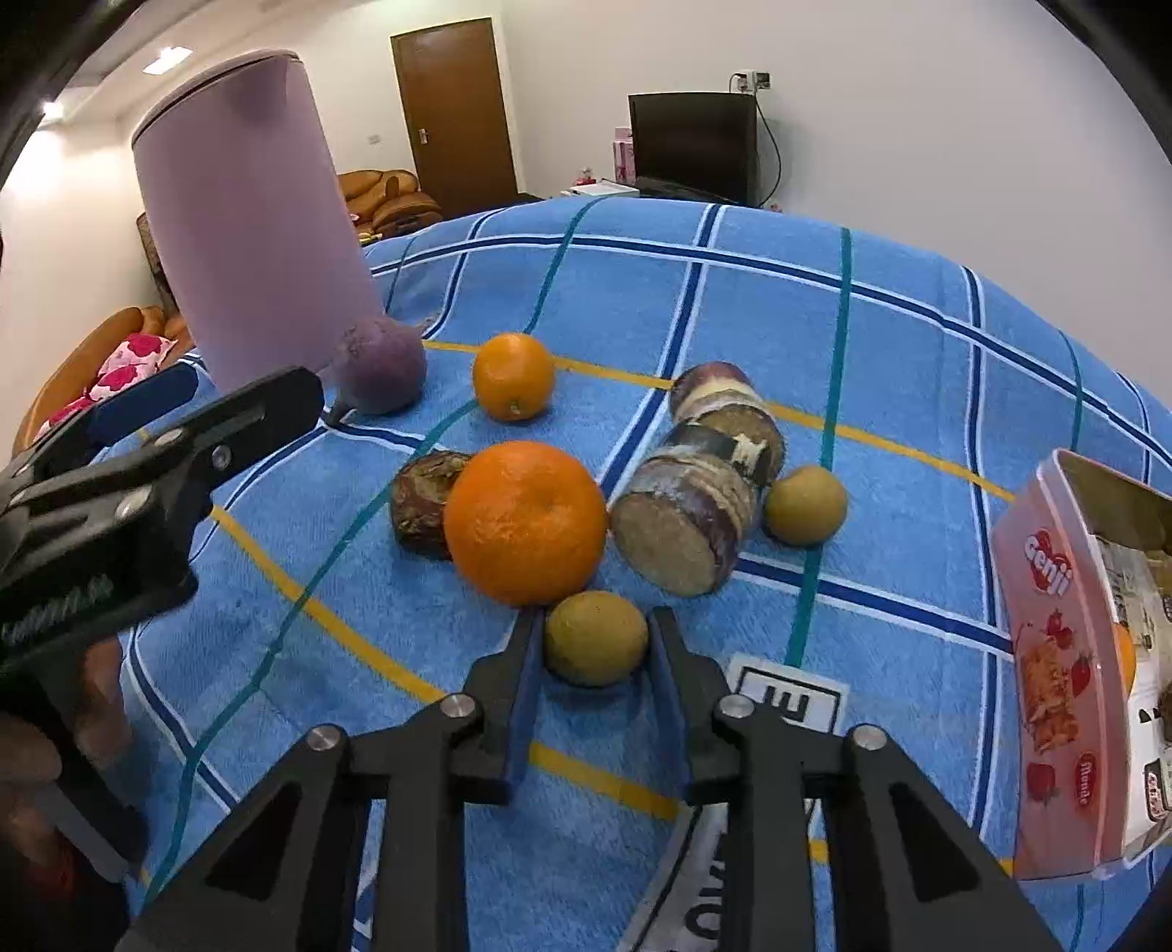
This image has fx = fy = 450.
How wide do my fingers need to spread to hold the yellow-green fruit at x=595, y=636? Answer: about 26 mm
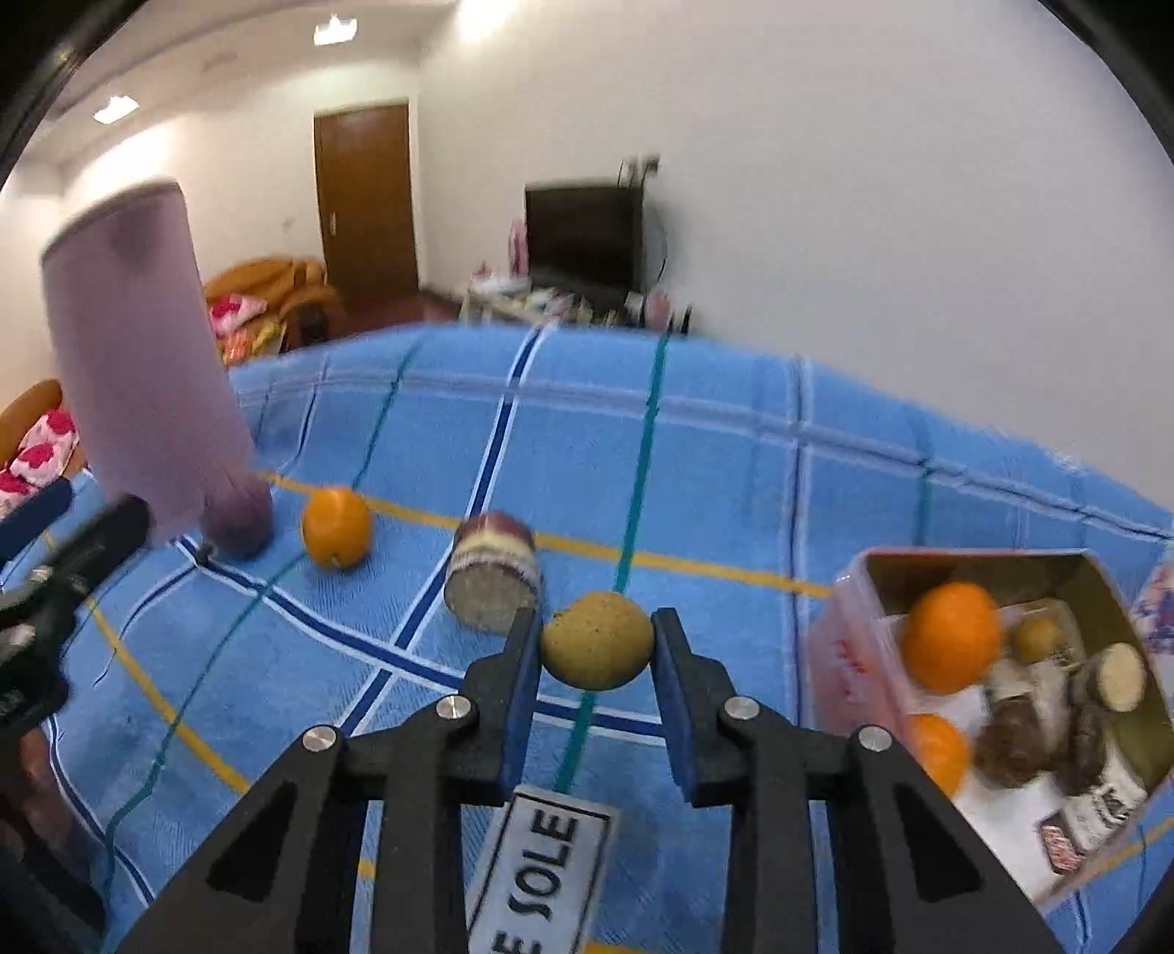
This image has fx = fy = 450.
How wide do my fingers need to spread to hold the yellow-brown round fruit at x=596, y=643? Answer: about 28 mm
